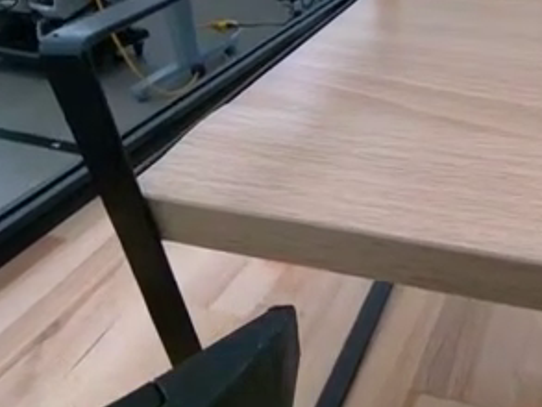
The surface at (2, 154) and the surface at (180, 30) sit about one hundred three centimetres from each other.
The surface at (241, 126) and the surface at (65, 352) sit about twenty centimetres from each other.
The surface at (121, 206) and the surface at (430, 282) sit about seven centimetres from each other.
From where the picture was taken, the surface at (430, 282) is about twelve centimetres away.
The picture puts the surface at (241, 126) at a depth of sixteen centimetres.
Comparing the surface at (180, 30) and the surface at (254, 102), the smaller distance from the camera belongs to the surface at (254, 102).
